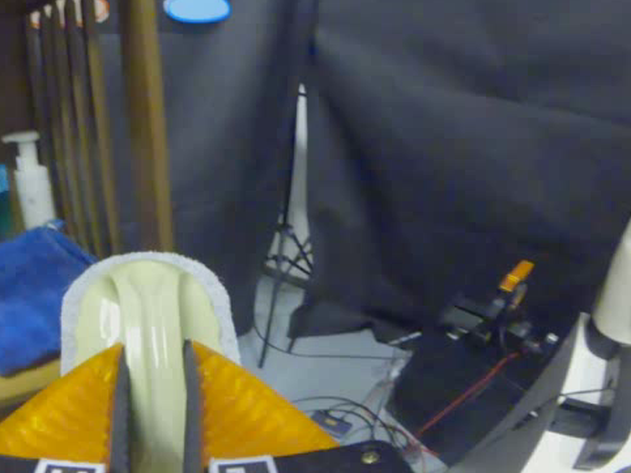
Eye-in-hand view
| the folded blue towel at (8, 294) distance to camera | 30.5 cm |
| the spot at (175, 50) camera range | 69.5 cm |
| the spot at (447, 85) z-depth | 93.3 cm |
